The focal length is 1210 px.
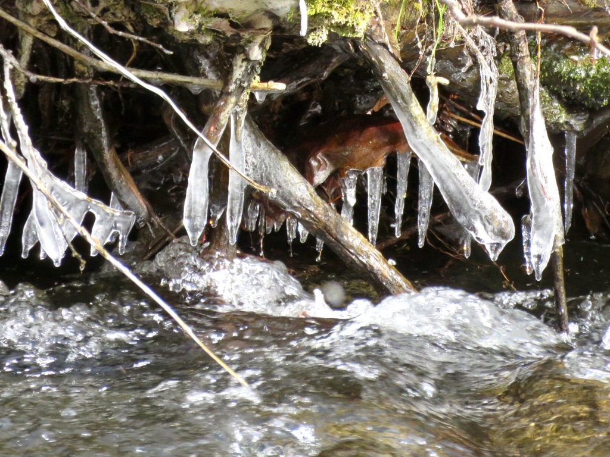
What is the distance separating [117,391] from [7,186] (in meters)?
1.25

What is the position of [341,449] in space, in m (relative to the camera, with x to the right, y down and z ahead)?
(0.10, 0.60, 3.27)

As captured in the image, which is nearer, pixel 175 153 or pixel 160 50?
pixel 160 50

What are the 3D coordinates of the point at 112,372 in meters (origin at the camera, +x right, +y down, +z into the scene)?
(-0.73, 0.55, 4.59)

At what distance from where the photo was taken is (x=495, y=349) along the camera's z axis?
202 inches

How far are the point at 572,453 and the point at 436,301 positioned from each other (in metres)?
2.71

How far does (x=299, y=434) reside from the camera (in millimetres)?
3443

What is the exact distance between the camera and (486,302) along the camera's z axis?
627 cm

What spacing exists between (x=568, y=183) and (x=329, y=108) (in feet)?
5.11

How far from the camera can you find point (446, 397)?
412 centimetres

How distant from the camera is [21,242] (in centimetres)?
833

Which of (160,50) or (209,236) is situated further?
(209,236)

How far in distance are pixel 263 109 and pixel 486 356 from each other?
7.68 ft

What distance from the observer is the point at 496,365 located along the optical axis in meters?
4.64

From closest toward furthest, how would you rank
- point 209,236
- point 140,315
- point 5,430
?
point 5,430 < point 140,315 < point 209,236

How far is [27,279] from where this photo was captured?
725 centimetres

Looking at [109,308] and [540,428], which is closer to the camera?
[540,428]

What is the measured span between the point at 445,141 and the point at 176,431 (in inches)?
119

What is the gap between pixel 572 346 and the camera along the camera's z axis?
5828 mm

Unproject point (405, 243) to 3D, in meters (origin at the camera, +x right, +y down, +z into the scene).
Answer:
(0.75, 0.11, 8.99)

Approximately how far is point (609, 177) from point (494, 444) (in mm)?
4552

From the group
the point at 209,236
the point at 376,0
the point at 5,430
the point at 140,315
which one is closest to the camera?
the point at 5,430

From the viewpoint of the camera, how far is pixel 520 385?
159 inches
